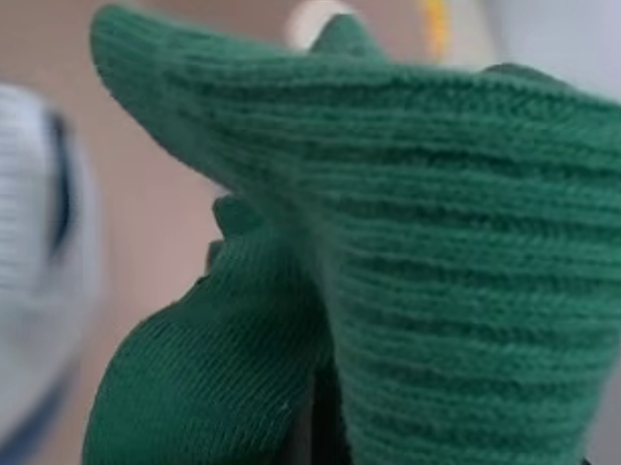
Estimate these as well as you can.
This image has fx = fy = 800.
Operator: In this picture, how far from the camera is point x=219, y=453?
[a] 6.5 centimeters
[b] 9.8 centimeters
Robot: b
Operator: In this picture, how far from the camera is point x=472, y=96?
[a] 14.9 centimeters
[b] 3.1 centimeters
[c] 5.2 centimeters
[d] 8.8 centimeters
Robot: c
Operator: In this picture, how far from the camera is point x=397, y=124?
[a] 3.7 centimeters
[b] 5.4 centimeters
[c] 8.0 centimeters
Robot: b
